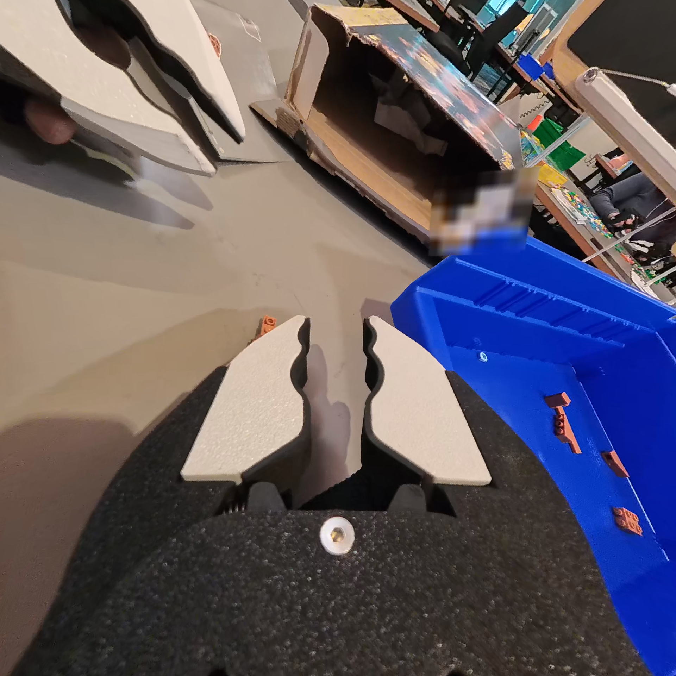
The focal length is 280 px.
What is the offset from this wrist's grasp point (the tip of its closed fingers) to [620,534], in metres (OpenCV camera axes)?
(0.235, 0.172, 0.091)

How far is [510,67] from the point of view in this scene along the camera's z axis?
9.340ft

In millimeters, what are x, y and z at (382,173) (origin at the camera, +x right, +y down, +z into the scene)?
(51, -190, 327)

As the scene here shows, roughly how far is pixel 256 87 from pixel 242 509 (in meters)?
0.34

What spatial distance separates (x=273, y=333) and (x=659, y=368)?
370 millimetres

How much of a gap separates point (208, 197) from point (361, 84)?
0.38 meters

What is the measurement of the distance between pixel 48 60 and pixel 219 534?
171mm

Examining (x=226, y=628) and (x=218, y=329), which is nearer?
(x=226, y=628)

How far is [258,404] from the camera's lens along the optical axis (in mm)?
80

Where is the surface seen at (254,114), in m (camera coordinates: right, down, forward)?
(-0.076, -0.203, 0.257)

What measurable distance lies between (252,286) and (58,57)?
0.381ft

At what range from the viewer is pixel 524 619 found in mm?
41

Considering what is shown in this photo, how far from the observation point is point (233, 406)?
79 millimetres

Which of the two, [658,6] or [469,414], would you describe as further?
[658,6]

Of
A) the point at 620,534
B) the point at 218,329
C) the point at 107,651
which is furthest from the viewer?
the point at 620,534

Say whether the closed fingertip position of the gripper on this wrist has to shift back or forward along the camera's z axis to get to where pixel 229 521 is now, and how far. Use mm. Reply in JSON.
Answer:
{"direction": "back", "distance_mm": 93}

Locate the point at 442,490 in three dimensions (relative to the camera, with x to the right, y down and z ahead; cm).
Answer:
(2.3, 3.3, 6.2)

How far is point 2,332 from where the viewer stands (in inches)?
4.58

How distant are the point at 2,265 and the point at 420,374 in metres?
0.18

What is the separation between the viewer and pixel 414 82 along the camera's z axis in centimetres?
26.1

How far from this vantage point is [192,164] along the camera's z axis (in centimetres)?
13.6

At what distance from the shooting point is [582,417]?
29.1 centimetres

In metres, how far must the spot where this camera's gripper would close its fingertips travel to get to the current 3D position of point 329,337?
0.05

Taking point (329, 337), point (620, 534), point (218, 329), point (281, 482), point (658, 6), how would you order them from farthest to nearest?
1. point (658, 6)
2. point (620, 534)
3. point (329, 337)
4. point (218, 329)
5. point (281, 482)

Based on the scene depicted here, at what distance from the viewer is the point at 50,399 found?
0.11 m

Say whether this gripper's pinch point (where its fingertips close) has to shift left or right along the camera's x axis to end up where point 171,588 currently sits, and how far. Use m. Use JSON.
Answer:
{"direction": "left", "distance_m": 0.025}
